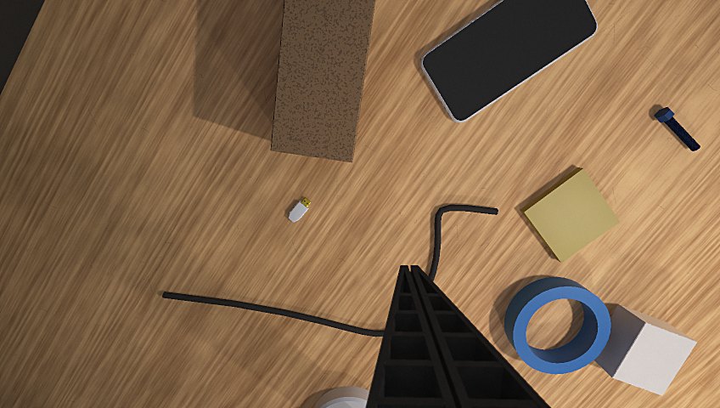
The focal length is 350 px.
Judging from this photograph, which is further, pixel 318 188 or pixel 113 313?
pixel 113 313

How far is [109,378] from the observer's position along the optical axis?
0.41 m

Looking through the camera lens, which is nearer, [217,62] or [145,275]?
[217,62]

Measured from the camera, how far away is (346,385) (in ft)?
1.37

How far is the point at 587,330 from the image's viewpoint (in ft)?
1.29

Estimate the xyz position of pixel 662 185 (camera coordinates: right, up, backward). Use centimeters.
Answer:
(31.4, 1.9, -36.8)

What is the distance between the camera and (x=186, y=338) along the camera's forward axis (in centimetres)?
40.4

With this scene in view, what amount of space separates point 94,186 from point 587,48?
51.2cm

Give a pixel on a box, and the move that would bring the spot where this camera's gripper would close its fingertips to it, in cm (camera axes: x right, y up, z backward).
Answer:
(321,76), offset (-4.6, 12.5, -16.2)

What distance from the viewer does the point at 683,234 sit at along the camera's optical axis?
37.9 centimetres

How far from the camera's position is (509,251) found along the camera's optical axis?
15.05 inches

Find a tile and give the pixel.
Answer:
(570,214)

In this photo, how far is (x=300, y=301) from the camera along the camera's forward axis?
15.52 inches

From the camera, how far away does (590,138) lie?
1.173ft

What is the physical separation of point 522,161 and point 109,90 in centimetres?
41.9

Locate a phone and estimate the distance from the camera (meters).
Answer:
[503, 51], 0.333 meters

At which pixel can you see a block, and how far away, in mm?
[644,350], 363 mm

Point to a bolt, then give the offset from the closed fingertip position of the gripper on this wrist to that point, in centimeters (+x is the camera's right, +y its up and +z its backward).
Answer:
(677,127), offset (29.4, 10.0, -23.1)

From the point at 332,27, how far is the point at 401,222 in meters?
0.20

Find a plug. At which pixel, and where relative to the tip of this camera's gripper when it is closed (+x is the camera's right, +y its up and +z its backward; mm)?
(299, 210), offset (-79, 19, -252)

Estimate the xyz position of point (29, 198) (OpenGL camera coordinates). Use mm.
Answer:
(-346, 6, -370)

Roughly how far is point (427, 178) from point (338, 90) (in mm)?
138

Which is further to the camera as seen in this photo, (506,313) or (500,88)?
(506,313)
